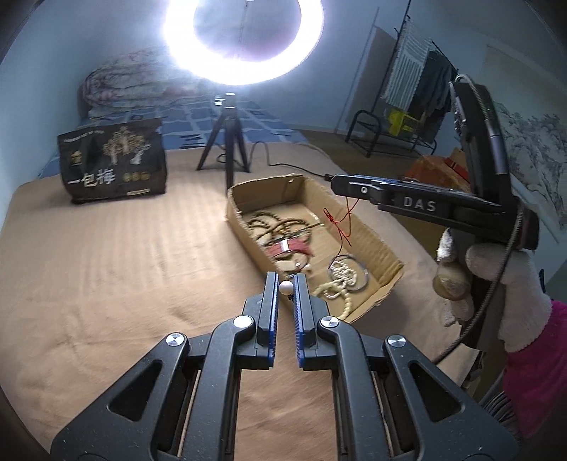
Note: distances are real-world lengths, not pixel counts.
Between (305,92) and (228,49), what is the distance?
167.6 centimetres

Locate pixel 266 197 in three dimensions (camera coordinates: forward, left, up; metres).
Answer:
(0.391, 0.032, 0.047)

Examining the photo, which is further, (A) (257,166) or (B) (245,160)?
(A) (257,166)

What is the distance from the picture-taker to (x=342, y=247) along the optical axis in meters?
0.38

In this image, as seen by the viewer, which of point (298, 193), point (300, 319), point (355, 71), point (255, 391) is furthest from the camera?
point (355, 71)

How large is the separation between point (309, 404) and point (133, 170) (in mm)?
448

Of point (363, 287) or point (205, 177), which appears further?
point (205, 177)

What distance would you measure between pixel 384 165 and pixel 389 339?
2.01 m

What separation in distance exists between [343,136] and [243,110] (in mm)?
1425

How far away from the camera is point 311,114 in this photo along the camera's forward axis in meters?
1.87

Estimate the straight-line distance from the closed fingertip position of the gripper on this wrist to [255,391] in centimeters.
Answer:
15.7

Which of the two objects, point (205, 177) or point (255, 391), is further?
point (205, 177)

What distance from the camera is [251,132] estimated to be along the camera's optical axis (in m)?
0.74

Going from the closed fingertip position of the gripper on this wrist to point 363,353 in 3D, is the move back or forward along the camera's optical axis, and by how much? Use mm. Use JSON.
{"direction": "back", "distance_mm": 73}

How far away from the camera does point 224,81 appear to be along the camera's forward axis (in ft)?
1.01

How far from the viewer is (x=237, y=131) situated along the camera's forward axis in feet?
1.34

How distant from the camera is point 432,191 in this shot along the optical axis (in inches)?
4.12

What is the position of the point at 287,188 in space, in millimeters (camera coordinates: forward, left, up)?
(408, -6, 67)

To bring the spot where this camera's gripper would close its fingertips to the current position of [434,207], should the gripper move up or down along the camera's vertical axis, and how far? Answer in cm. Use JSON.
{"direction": "up", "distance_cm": 4.4}

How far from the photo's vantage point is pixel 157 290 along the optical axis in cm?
23.9

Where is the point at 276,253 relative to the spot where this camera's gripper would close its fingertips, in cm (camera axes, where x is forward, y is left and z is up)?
(14.2, 1.0, -0.2)

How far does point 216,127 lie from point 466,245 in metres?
0.43

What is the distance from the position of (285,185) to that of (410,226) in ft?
3.48

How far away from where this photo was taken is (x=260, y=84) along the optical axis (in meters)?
1.46

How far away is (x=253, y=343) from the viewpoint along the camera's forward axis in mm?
70

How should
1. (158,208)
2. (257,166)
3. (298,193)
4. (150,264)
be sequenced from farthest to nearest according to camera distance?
1. (257,166)
2. (298,193)
3. (158,208)
4. (150,264)

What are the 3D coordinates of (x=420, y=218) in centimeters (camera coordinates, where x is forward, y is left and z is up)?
(11.2, -8.1, 0.3)
